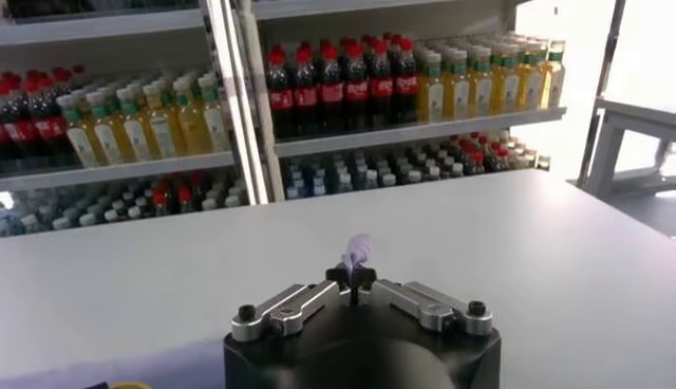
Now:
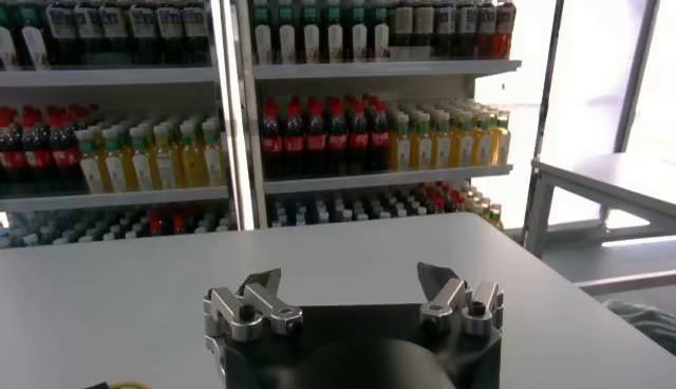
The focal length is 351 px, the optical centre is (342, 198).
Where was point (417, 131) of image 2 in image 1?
[452, 73]
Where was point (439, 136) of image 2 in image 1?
[478, 78]
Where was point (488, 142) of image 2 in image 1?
[537, 81]
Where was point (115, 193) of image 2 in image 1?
[111, 166]
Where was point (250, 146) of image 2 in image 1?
[256, 103]
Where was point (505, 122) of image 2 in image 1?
[559, 54]
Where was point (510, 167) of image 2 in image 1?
[563, 111]
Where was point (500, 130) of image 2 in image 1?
[552, 65]
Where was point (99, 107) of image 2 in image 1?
[85, 69]
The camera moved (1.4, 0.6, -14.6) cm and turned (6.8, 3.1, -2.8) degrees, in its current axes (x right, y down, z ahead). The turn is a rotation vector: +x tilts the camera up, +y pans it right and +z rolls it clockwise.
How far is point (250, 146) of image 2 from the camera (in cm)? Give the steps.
In image 1: (256, 103)
Lens distortion: small
Corrected for the turn = (256, 103) rotated by (-6.8, -3.1, 2.8) degrees = (242, 141)
Disparity in x = 242 − 250 = -8 px, too small to triangulate
Depth by eye ≈ 105.7 cm
